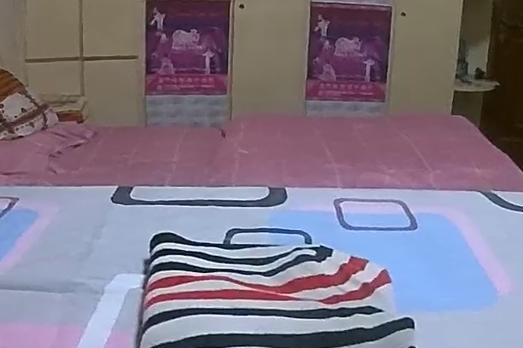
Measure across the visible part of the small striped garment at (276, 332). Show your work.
True size ≈ 23.3 cm
Edges: (135, 337), (415, 328)
Size in pixels = sqrt((415 - 135)^2 + (337 - 328)^2) = 280 px
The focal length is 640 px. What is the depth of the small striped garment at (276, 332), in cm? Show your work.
Distance = focal length * true size / size in pixels = 640 * 23.3 / 280 = 53.3 cm
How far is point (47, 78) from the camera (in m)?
2.772
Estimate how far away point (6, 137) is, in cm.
201.0
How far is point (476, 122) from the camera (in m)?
3.549
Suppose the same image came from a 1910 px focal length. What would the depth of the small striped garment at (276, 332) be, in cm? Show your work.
Distance = focal length * true size / size in pixels = 1910 * 23.3 / 280 = 158.9 cm
